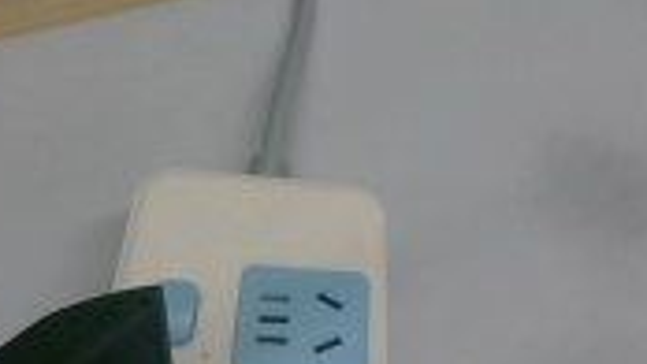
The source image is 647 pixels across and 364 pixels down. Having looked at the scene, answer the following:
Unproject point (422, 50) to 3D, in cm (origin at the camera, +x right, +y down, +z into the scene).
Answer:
(4.2, -5.4, 34.0)

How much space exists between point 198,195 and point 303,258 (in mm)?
36

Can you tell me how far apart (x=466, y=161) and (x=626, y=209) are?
2.52 inches

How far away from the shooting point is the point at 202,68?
1.041 feet

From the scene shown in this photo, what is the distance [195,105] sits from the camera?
0.30 metres

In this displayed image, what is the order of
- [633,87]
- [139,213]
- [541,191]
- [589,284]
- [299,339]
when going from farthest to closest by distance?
[633,87], [541,191], [589,284], [139,213], [299,339]

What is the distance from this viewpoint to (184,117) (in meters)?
0.30

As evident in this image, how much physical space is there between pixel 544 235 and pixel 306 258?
0.322ft

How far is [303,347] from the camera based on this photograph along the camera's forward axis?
8.27 inches

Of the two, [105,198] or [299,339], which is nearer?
[299,339]

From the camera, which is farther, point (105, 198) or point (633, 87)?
point (633, 87)

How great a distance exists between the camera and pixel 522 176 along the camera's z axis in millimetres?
299

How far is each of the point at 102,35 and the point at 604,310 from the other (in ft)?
0.68

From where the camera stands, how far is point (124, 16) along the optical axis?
1.087 ft

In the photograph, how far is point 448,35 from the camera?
347mm

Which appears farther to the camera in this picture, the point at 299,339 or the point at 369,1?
the point at 369,1

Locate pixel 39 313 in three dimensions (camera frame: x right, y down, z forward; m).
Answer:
(-0.078, 0.038, 0.246)

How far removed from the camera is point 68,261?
258mm

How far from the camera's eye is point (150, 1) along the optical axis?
1.217 feet

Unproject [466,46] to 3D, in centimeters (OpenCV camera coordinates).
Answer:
(6.1, -5.7, 34.4)

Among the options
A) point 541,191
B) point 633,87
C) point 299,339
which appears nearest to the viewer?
point 299,339

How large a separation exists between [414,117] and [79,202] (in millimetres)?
121
